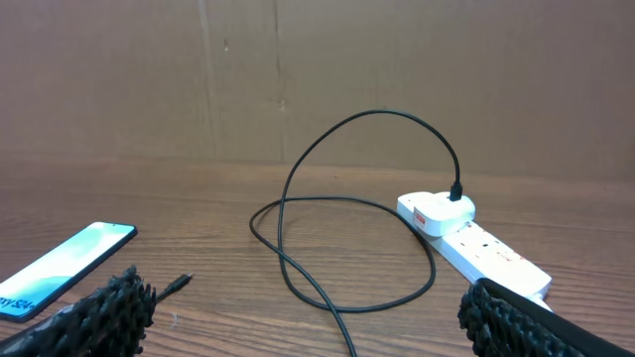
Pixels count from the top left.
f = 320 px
What depth does the camera see the point at 315,190 at, in inches?
22 in
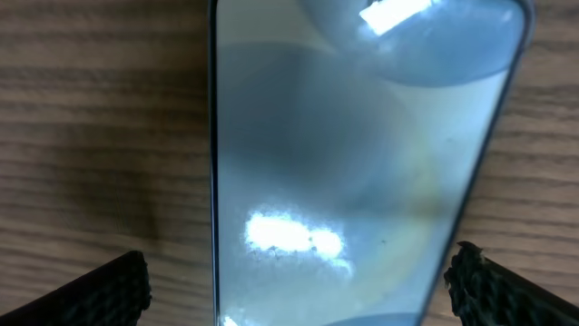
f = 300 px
What depth does the camera see the point at 61,192 at, in inches?
4 in
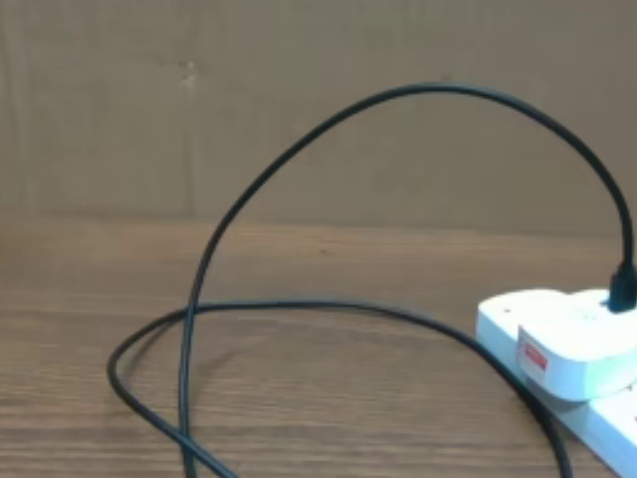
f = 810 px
What depth does the camera see the point at 313,471 at, in inches?
15 in
